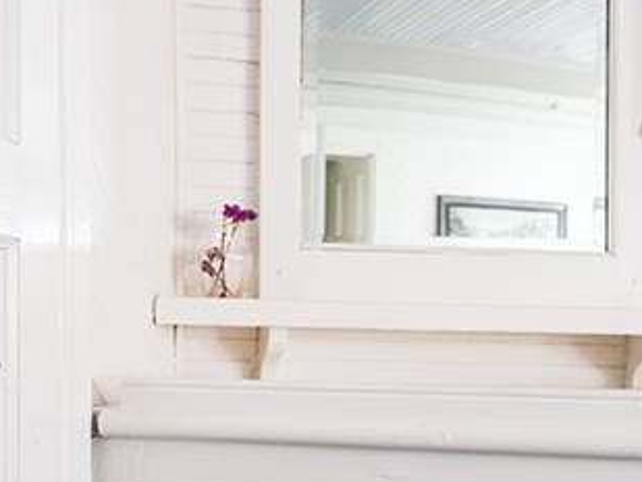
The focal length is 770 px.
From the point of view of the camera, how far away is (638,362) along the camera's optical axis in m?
1.53

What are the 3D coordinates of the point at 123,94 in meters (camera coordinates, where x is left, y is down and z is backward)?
(0.34, -0.25, -1.31)

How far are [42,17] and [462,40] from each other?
0.90 m

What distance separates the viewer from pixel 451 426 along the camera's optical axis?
100cm

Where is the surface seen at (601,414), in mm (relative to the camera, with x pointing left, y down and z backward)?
(-348, 221, -1006)

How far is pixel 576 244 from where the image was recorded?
158cm

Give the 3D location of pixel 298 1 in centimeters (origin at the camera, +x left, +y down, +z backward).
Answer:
(5, -47, -157)

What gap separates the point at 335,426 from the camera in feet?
3.29

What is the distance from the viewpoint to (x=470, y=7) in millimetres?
1607

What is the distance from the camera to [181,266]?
154 cm

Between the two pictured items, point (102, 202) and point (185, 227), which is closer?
point (102, 202)

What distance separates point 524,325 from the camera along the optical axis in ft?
4.86

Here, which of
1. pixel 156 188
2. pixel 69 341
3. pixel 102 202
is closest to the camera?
pixel 69 341

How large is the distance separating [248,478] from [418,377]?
2.05 feet

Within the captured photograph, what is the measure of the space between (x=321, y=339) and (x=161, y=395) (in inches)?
22.2

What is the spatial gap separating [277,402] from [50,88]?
0.50 m

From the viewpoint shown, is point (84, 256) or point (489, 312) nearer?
point (84, 256)

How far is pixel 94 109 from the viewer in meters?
1.16

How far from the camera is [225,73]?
1.58 meters

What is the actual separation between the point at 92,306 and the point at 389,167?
2.32 feet

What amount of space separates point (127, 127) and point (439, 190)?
62cm

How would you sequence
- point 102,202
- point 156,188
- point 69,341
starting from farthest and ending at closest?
point 156,188, point 102,202, point 69,341

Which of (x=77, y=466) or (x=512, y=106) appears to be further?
(x=512, y=106)
